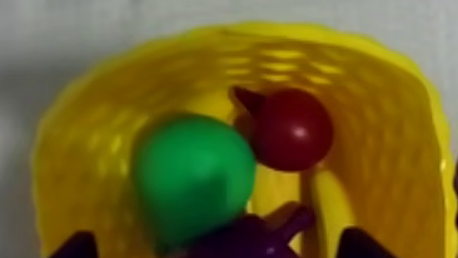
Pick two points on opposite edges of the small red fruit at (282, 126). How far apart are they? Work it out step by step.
True span ≈ 4.8 cm
Edges: (282, 171), (283, 89)
Span in the image = √((283 − 282)² + (171 − 89)²) = 82 px
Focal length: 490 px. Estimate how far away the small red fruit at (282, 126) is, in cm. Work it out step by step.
Depth = focal length × true span / span in the image = 490 × 4.8 / 82 = 28.7 cm
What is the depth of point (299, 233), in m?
0.288
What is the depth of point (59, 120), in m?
0.224
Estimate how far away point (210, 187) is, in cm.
26.4
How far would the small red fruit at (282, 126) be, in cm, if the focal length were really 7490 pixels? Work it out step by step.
Depth = focal length × true span / span in the image = 7490 × 4.8 / 82 = 438.4 cm
